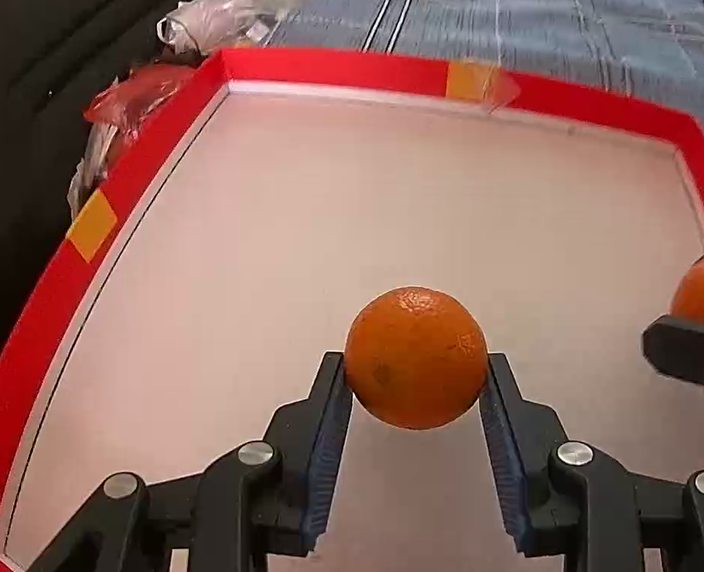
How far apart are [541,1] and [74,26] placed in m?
0.813

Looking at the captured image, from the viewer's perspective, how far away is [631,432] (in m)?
0.123

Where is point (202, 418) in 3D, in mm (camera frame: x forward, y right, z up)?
(138, -48, -42)

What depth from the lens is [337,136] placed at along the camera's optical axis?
0.212m

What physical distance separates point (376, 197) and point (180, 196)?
8.7 cm

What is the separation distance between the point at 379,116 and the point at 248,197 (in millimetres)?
78

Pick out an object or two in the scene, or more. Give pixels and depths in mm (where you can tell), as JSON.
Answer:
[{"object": "black sofa", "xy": [5, 51]}, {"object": "red-rimmed tray", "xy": [345, 74], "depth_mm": 219}]

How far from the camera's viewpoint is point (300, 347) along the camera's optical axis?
15.1cm

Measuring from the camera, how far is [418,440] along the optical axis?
130mm

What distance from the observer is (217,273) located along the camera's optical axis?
170 millimetres

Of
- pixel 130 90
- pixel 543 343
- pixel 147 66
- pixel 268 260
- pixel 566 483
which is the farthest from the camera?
pixel 147 66

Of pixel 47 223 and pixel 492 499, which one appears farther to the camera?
pixel 47 223

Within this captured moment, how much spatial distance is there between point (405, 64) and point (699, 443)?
0.207 meters

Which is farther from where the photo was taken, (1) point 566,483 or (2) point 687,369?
(2) point 687,369

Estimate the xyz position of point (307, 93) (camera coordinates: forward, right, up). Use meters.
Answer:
(0.230, -0.025, 0.100)

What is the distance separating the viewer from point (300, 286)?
165mm

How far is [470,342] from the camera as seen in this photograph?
10.2cm

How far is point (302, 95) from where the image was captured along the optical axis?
0.757 feet
